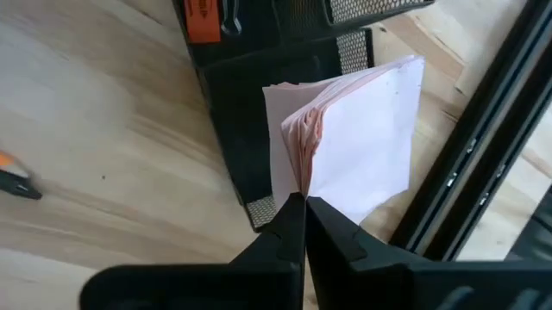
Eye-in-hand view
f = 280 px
the depth at the surface at (164, 184)? Report lengths in cm. -> 20.3 cm
How far away does the surface at (281, 51) sit from the point where this was shot? Report lengths in cm. -> 20.3 cm
Depth estimate for the surface at (465, 201), please. Report lengths in cm. -> 29.1 cm
Who's closer to the camera, the surface at (166, 40) or the surface at (435, 124)? -> The surface at (166, 40)
What's the range from the camera to the surface at (21, 292)? Report lengths in cm. -> 19.0 cm
